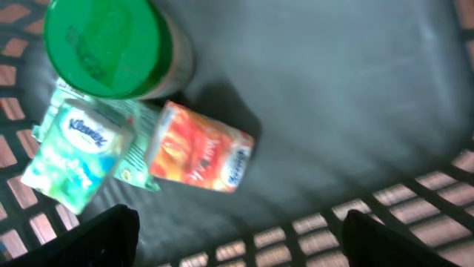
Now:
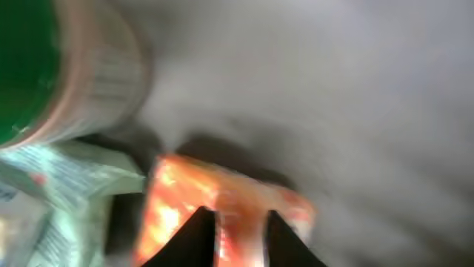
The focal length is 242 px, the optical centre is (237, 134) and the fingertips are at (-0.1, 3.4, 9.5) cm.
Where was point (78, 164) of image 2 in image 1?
[155, 112]
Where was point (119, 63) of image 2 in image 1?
[185, 62]
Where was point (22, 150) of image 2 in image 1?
[124, 102]
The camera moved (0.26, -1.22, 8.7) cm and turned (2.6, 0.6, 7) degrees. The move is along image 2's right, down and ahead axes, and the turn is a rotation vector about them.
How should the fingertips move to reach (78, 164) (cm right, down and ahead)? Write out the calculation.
Same point in image 1: (155, 112)
Lens distortion: small
Corrected for the turn = (155, 112) rotated by (-2.6, -0.6, -7) degrees = (151, 133)
Disparity in x = 151 - 78 = 73 px
Pixels from centre = 151 - 237 = -86 px
Depth = (focal length * move right - pixels from centre * move ahead) / disparity = (242 * 0.26 - (-86) * 8.7) / 73 = (62.92 - (-748.2)) / 73 = 811.12 / 73 = 11.1 cm
Right of the camera = (x - centre x) * depth / focal length = (78 - 237) * 11.1 / 242 = -7.3 cm
Down from the camera = (y - centre y) * depth / focal length = (164 - 134) * 11.1 / 242 = 1.4 cm
From the fingertips = (right, down, depth) - fingertips = (-7.3, 1.4, 11.1) - (-0.1, 3.4, 9.5) = (-7.2, -2.0, 1.6) cm
Between the fingers? no
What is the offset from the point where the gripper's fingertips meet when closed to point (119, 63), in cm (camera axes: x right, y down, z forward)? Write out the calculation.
Same point in image 1: (185, 62)
Lens distortion: small
Corrected for the turn = (185, 62) rotated by (-2.6, -0.6, -7) degrees = (175, 81)
Disparity in x = 175 - 119 = 56 px
Pixels from centre = 175 - 237 = -62 px
Depth = (focal length * move right - pixels from centre * move ahead) / disparity = (242 * 0.26 - (-62) * 8.7) / 56 = (62.92 - (-539.4)) / 56 = 602.32 / 56 = 10.8 cm
Right of the camera = (x - centre x) * depth / focal length = (119 - 237) * 10.8 / 242 = -5.3 cm
Down from the camera = (y - centre y) * depth / focal length = (63 - 134) * 10.8 / 242 = -3.2 cm
From the fingertips = (right, down, depth) - fingertips = (-5.3, -3.2, 10.8) - (-0.1, 3.4, 9.5) = (-5.2, -6.6, 1.3) cm
Between the fingers? no
